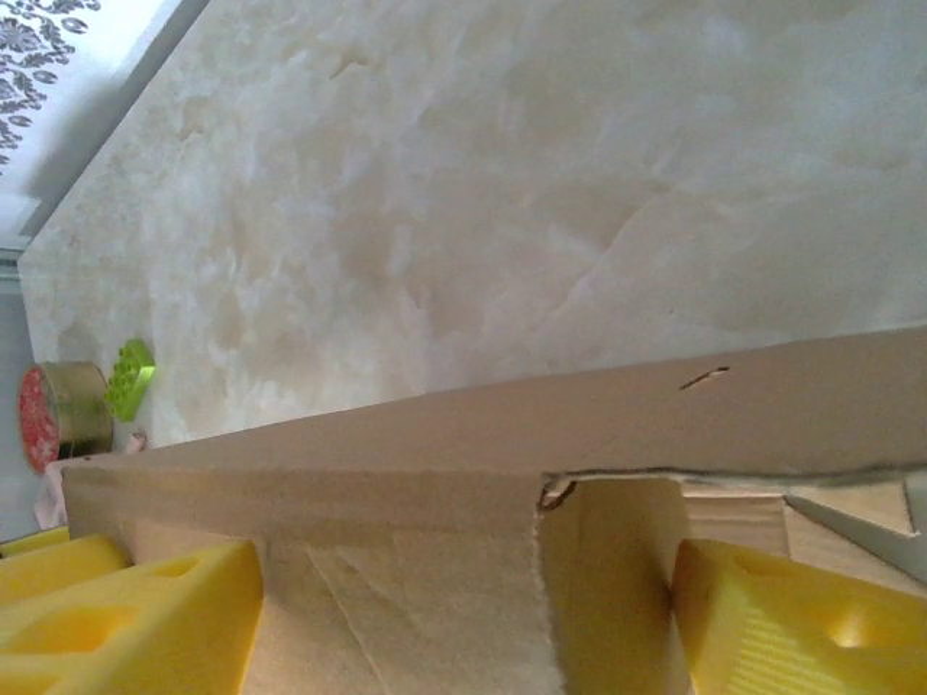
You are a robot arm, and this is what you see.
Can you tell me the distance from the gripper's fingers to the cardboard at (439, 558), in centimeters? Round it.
approx. 2 cm
